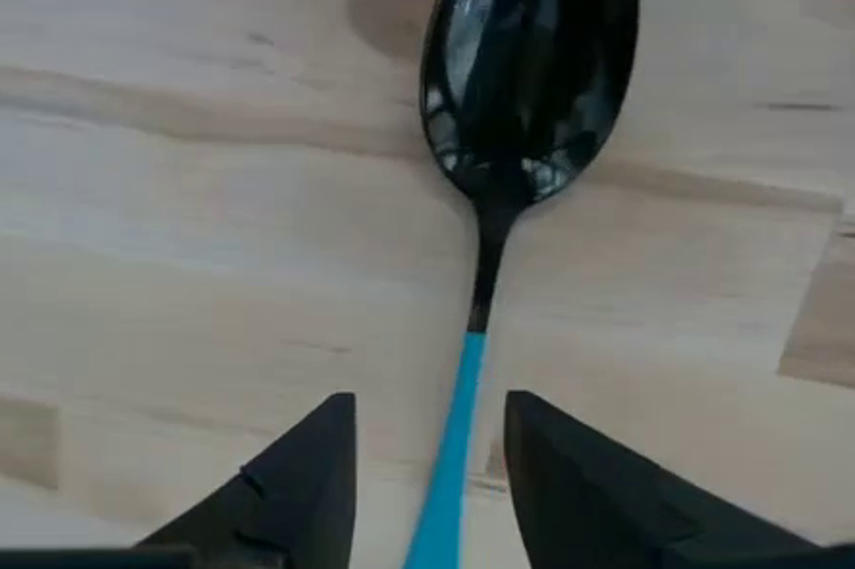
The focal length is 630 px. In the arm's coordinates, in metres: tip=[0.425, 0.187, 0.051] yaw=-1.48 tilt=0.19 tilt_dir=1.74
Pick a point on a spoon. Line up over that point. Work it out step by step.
Spoon: pixel (487, 286)
Where the gripper would land: (463, 300)
Gap right in the image ≈ 0.006 m
Gap up in the image ≈ 0.006 m
Image right, in the arm's axes = (cos(yaw), sin(yaw)) = (cos(-1.48), sin(-1.48)) = (0.091, -0.996)
Image up, in the arm's axes = (-sin(yaw), cos(yaw)) = (0.996, 0.091)
Move = gap right × image right + gap up × image up = 0.006 × (0.091, -0.996) + 0.006 × (0.996, 0.091) = (0.007, -0.005) m
Target = tip + move = (0.425, 0.187) + (0.007, -0.005) = (0.432, 0.182) m
Distance to move = √(0.007² + (-0.005)²) = 0.009 m
Lined up already (within 0.02 m)? 0.009 < 0.02, so yes
